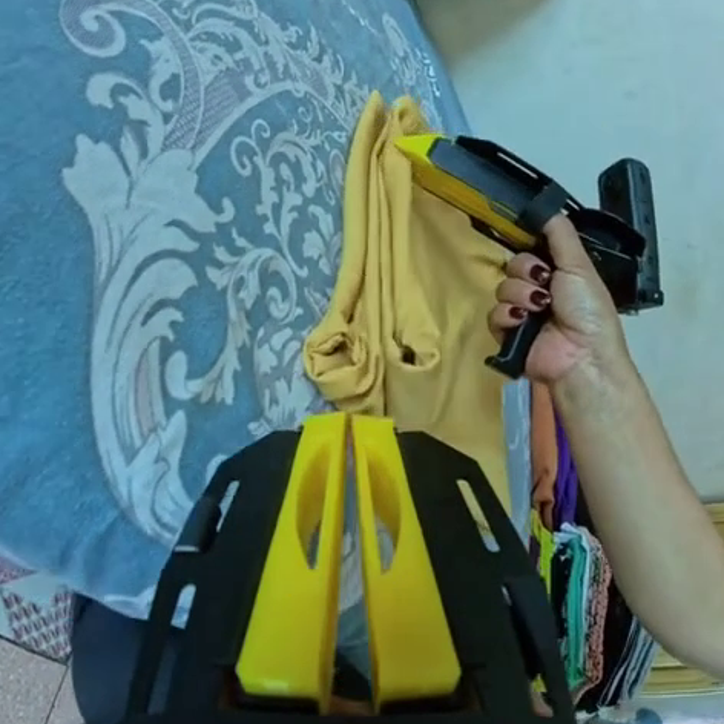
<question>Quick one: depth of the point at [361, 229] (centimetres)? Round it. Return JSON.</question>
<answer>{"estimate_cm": 49}</answer>
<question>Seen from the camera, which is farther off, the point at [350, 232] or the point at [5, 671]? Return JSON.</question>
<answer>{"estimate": "point at [5, 671]"}</answer>
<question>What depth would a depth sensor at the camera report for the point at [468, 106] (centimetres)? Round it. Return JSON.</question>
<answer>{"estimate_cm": 149}</answer>
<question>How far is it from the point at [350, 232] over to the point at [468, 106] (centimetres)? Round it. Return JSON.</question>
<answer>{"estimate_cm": 137}</answer>
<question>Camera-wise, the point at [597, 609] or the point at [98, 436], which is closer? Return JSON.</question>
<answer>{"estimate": "point at [98, 436]"}</answer>
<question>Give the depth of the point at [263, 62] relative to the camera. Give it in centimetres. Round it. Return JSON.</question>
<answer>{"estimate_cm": 39}</answer>
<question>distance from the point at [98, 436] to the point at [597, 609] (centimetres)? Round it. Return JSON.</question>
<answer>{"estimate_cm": 176}</answer>
